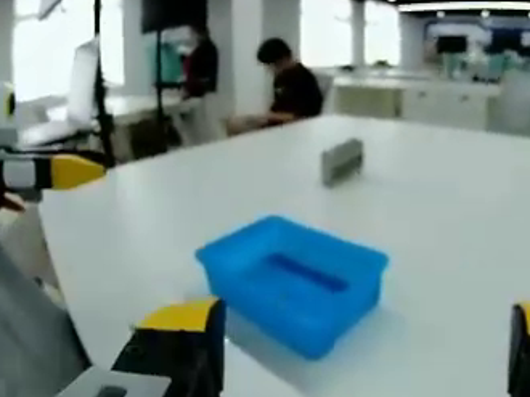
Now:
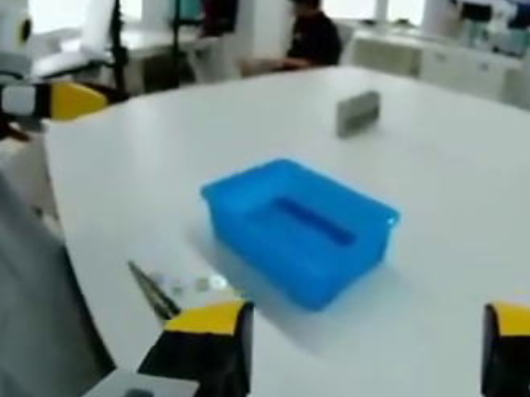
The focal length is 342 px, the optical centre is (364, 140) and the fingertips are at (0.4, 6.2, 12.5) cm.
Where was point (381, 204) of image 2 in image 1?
[371, 250]
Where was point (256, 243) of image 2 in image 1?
[253, 300]
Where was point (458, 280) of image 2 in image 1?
[455, 309]
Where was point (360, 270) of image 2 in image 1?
[356, 316]
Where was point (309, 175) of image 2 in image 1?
[299, 230]
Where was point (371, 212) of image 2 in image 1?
[363, 259]
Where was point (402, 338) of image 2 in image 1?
[403, 376]
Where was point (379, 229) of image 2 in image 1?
[372, 273]
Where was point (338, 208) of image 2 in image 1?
[329, 258]
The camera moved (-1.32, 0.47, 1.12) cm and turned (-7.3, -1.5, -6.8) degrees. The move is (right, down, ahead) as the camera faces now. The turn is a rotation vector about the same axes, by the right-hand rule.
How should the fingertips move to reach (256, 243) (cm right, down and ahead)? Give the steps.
In image 1: (253, 300)
Lens distortion: too large to triangulate
Estimated depth ≈ 27.1 cm
Right of the camera ≈ -9.2 cm
Down from the camera ≈ 8.7 cm
From the fingertips = (right, down, depth) - fingertips = (-9.2, 8.7, 27.1) - (0.4, 6.2, 12.5) = (-9.6, 2.5, 14.6) cm
Would the fingertips close on that exact spot? no
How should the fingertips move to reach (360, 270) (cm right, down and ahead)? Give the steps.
In image 1: (356, 316)
Lens distortion: too large to triangulate
Estimated depth ≈ 29.6 cm
Right of the camera ≈ -0.3 cm
Down from the camera ≈ 11.8 cm
From the fingertips = (right, down, depth) - fingertips = (-0.3, 11.8, 29.6) - (0.4, 6.2, 12.5) = (-0.7, 5.6, 17.1) cm
Would the fingertips close on that exact spot? no
